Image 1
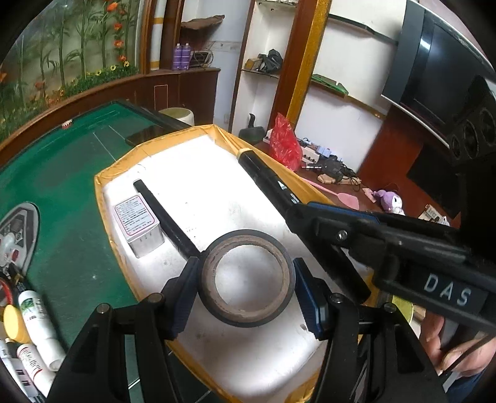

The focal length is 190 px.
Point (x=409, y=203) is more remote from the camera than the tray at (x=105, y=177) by 28.5 inches.
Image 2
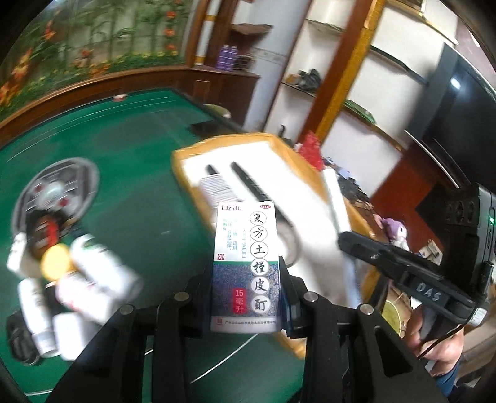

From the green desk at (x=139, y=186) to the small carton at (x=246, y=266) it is 9.1 inches.
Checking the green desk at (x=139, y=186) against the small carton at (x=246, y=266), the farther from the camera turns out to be the green desk.
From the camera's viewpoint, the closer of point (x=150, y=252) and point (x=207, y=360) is point (x=207, y=360).
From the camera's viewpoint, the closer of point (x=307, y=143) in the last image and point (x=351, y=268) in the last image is point (x=351, y=268) in the last image.
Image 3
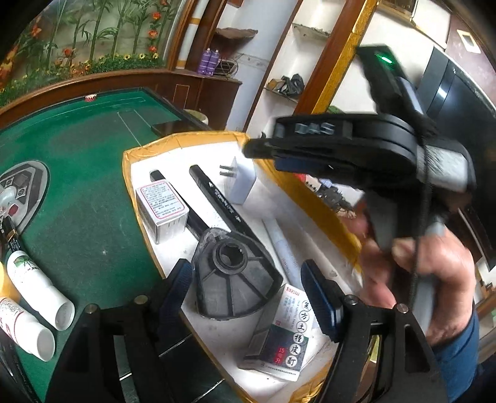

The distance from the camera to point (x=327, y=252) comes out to 8.6 inches.
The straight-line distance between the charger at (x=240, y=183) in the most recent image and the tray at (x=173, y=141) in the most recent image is 4.2 inches.
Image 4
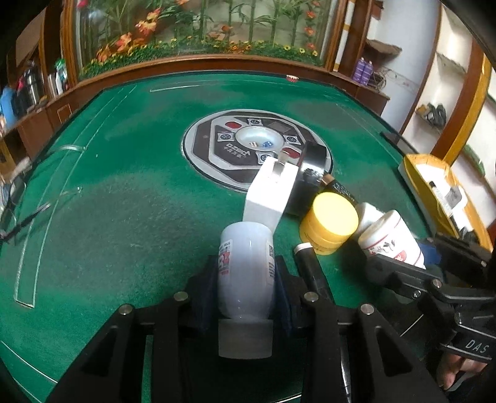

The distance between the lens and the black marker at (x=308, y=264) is 4.9 inches.
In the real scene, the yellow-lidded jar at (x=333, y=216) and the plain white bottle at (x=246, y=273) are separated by 3.0 inches, point to point.
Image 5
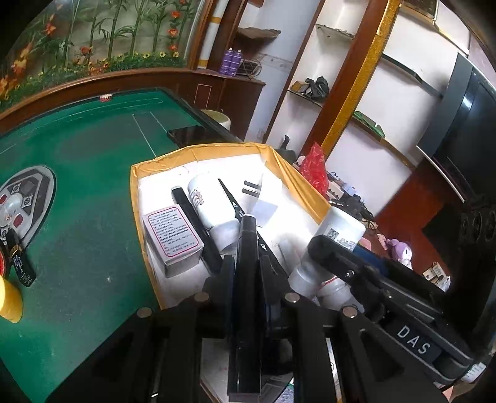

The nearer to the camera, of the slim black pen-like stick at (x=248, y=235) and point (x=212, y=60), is the slim black pen-like stick at (x=248, y=235).
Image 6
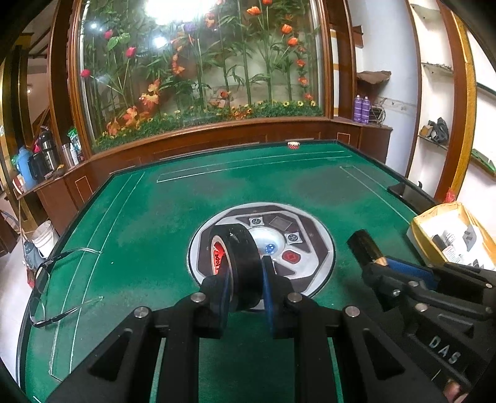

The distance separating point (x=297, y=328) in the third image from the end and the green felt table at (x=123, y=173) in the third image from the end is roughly 8.2 inches.
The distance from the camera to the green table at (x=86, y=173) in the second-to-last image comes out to 7.8 inches.
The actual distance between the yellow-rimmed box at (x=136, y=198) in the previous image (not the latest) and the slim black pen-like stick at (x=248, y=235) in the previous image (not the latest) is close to 4.1 inches.
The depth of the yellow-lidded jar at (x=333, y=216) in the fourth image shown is 5.0 inches.
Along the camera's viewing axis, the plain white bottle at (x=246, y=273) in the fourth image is 3.8 inches out.
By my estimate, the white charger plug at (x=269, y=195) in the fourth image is 4.3 inches from the camera.
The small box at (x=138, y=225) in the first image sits 5.9 inches from the camera.
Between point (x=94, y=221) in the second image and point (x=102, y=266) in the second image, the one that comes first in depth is point (x=102, y=266) in the second image.
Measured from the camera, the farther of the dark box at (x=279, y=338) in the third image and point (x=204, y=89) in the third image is point (x=204, y=89) in the third image.
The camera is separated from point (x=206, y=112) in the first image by 59.4 inches.
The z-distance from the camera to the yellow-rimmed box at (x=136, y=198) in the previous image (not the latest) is 5.9 inches.
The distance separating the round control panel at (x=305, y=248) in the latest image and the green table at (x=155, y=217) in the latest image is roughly 10.1 inches.
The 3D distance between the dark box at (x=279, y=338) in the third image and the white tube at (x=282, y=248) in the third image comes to 4.0 inches.
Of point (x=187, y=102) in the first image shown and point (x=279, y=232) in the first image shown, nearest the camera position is point (x=279, y=232) in the first image shown.
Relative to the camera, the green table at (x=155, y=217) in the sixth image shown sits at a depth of 12.5 inches.
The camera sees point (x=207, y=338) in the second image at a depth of 6.0 inches.
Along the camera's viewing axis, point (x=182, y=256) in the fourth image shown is 5.2 inches out.
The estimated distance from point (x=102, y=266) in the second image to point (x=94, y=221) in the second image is 3.5 inches.
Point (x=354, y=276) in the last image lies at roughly 7.6 inches from the camera.
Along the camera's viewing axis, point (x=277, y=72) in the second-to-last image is 48.8 inches out.
